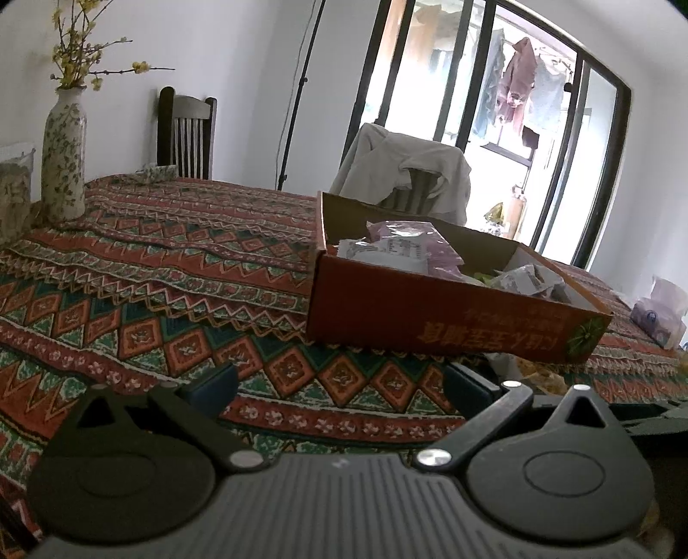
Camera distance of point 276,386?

7.5 in

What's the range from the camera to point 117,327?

7.5 in

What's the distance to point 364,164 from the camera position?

46.7 in

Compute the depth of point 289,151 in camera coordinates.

69.4 in

